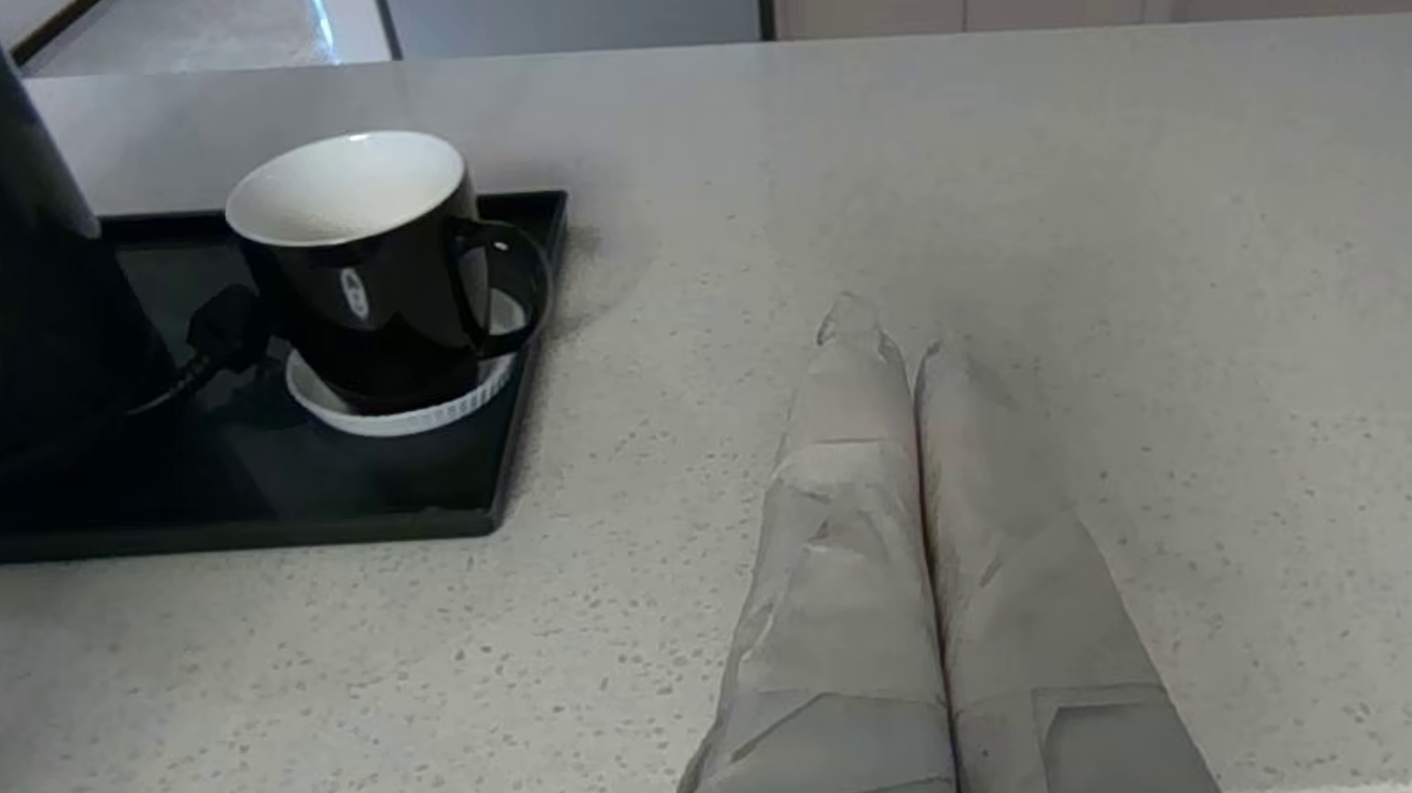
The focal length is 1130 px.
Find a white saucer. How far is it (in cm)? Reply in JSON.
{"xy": [411, 420], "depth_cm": 44.3}
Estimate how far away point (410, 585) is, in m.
0.391
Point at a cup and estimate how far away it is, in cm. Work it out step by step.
Pixel: (372, 247)
Endpoints: (295, 149), (477, 374)
Span in the image = sqrt((477 - 295)^2 + (374 - 149)^2) = 289 px
True span: about 10.9 cm
Distance from the camera = focal length * true span / span in the image = 1130 * 10.9 / 289 = 42.6 cm
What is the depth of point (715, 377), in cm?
46.8
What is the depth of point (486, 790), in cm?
33.5
